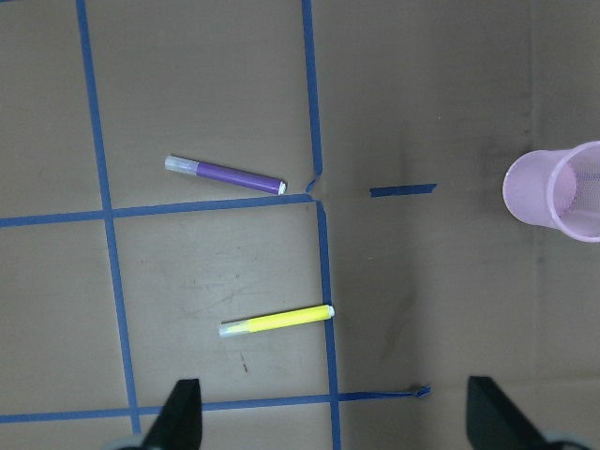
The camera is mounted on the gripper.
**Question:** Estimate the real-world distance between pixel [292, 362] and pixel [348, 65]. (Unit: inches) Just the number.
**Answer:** 13

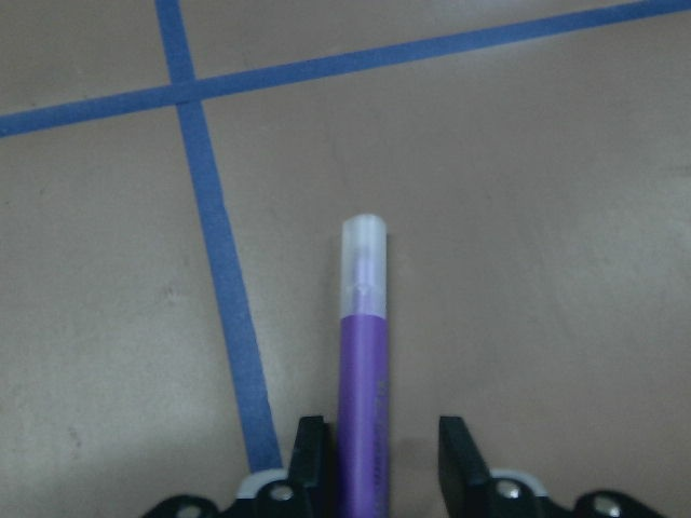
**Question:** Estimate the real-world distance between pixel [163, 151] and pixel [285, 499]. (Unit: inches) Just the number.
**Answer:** 5

